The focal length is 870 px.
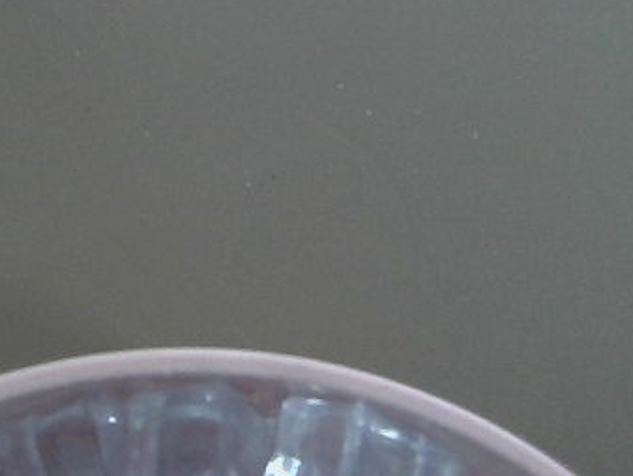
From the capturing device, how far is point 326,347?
22.9 cm

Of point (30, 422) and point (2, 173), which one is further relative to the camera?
point (2, 173)

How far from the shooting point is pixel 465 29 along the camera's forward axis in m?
0.244

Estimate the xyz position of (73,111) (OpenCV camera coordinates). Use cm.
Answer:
(-6.3, -3.3, 21.9)

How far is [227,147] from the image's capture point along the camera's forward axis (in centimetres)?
22.7

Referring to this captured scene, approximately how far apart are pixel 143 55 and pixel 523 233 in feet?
0.369

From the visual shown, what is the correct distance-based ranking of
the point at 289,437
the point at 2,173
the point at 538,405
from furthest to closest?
the point at 538,405 > the point at 2,173 > the point at 289,437

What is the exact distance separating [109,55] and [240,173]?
0.153 ft

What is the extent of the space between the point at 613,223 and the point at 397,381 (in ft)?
0.243

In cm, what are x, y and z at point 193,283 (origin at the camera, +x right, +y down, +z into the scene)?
(-3.1, 1.2, 22.3)

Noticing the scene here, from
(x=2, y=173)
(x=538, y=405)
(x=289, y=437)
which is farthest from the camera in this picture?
(x=538, y=405)

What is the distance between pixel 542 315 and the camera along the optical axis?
9.52 inches

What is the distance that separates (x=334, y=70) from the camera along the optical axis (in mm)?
235

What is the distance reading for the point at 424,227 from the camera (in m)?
0.237

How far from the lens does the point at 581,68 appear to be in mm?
250

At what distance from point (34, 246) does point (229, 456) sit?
100mm

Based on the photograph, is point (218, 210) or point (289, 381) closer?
point (289, 381)

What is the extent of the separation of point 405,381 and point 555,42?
0.337ft

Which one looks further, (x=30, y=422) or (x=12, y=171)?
(x=12, y=171)

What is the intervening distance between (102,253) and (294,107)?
0.064 m

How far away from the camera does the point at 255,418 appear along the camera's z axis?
0.473ft

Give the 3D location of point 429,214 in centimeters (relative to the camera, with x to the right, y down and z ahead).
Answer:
(3.0, -0.6, 23.8)

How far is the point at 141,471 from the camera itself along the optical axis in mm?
136
